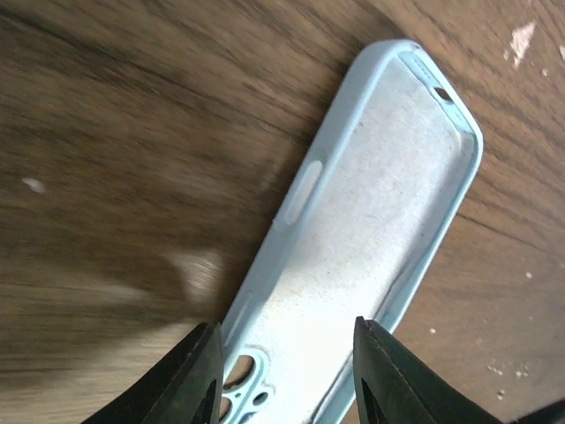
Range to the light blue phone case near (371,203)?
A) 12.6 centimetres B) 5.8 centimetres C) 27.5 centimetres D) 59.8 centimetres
A) 12.6 centimetres

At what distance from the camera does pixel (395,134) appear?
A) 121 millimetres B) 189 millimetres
A) 121 millimetres

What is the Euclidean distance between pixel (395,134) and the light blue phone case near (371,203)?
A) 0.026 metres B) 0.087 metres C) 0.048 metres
A) 0.026 metres

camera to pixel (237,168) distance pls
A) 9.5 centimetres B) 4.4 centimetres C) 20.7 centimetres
A) 9.5 centimetres

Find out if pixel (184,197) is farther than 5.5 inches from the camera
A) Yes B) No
B) No

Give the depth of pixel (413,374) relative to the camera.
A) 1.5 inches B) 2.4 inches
B) 2.4 inches

